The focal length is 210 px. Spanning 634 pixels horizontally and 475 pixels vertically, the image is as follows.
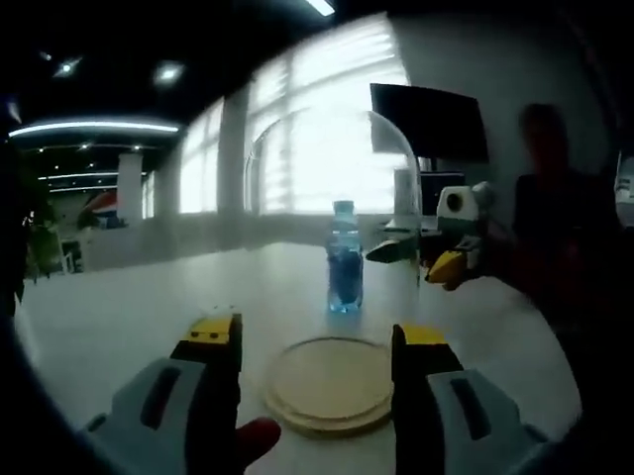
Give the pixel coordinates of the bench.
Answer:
(129, 317)

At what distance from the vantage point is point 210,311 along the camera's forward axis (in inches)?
15.16

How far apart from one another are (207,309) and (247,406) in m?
0.297

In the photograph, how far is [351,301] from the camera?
383 mm

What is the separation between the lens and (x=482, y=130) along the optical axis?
806 mm

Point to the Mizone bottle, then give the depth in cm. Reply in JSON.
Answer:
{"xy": [345, 259], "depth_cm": 37.1}

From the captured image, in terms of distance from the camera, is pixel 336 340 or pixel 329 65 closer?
pixel 336 340

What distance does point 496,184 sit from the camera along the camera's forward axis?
0.878 metres

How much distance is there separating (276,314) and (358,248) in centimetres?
20.7

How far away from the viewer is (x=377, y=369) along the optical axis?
0.197 meters

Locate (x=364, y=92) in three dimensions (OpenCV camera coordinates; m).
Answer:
(0.297, -1.047, 1.290)

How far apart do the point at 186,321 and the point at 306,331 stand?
0.795 ft

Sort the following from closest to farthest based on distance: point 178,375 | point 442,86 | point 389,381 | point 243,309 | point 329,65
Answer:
1. point 178,375
2. point 389,381
3. point 243,309
4. point 442,86
5. point 329,65

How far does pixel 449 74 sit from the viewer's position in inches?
35.86

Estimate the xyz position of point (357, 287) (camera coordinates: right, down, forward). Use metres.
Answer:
(0.062, 0.101, 0.384)

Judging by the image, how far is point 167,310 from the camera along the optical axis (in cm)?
35.8

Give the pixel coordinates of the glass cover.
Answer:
[327,158]

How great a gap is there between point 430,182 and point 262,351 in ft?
3.400

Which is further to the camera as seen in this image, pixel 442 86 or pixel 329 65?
pixel 329 65

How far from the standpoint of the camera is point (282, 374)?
0.194 metres
